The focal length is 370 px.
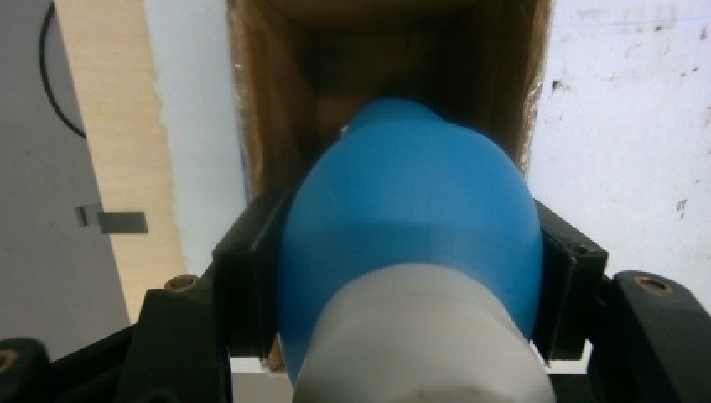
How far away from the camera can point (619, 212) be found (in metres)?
0.294

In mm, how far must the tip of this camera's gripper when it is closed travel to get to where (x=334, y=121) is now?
185

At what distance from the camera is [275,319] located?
0.272ft

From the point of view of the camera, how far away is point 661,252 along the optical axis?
30.1 cm

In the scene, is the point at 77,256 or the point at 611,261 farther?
the point at 77,256

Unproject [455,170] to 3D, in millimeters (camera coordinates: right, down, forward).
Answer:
(20, -6, 75)

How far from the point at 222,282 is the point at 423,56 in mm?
241

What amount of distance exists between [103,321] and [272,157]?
130.8 cm

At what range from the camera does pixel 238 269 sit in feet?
0.236

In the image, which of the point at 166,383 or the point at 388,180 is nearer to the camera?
the point at 166,383

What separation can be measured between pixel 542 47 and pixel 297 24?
0.132m

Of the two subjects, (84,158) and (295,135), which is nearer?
(295,135)

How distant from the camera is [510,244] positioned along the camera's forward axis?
0.073 meters

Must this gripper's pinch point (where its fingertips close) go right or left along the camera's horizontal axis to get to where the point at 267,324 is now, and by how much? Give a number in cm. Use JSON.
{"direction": "left", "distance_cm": 2.9}

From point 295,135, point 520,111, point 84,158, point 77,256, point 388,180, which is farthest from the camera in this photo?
point 77,256

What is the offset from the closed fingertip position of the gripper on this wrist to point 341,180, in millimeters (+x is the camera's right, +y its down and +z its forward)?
(-13, -12, -37)

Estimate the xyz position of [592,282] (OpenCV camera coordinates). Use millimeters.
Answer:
(48, 17, 74)

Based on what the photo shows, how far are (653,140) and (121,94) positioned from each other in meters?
0.428

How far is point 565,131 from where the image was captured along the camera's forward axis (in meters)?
0.278

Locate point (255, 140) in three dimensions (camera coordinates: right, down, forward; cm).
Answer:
(-3.5, -2.2, 12.8)

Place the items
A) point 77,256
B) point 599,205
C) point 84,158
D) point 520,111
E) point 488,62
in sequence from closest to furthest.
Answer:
point 520,111
point 488,62
point 599,205
point 84,158
point 77,256

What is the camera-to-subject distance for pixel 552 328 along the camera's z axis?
78 mm

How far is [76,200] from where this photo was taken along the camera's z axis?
102.2 cm

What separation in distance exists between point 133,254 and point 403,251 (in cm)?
35.9

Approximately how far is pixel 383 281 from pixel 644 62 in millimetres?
310

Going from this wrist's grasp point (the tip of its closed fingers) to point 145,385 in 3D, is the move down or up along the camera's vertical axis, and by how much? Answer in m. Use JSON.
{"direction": "down", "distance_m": 0.018}

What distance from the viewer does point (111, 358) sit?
0.217ft
